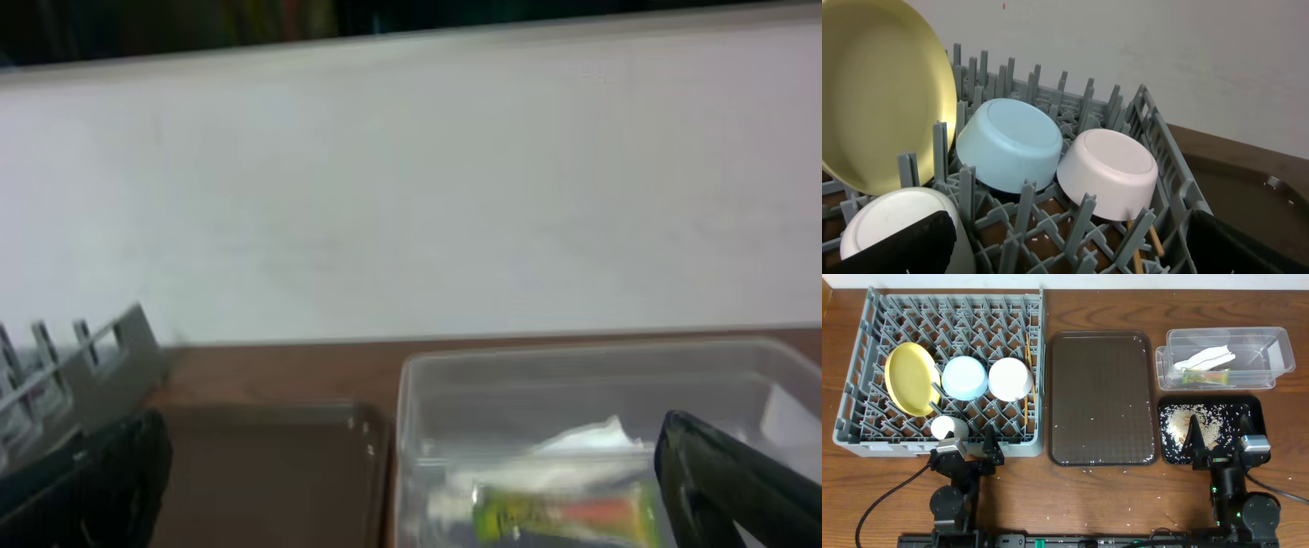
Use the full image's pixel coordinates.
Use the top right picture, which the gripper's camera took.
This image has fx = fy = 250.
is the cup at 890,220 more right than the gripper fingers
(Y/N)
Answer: N
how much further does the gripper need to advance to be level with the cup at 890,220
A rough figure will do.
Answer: 3 cm
